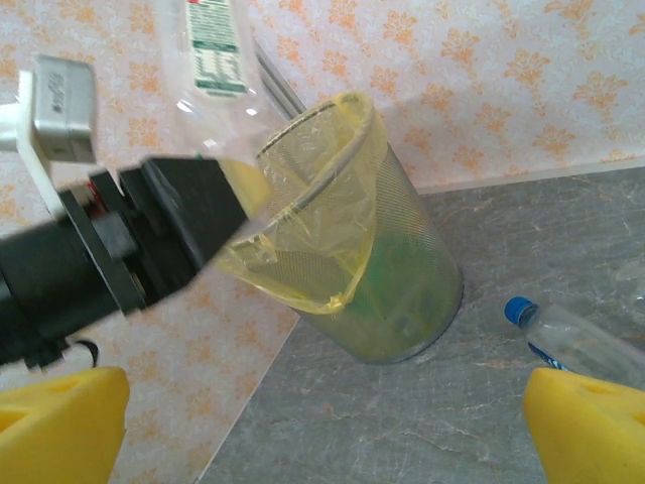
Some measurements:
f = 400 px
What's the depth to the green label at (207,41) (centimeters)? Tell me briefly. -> The estimated depth of the green label at (207,41) from the camera is 23.5 cm.
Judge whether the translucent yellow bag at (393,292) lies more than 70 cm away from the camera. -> no
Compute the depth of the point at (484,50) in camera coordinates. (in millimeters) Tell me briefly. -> Seen from the camera, the point at (484,50) lies at a depth of 541 mm.
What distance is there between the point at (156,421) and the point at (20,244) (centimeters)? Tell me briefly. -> Measured point to point, the point at (156,421) and the point at (20,244) are 56.8 cm apart.
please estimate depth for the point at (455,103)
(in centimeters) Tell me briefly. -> The point at (455,103) sits 62.7 cm from the camera.
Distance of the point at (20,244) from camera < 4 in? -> no
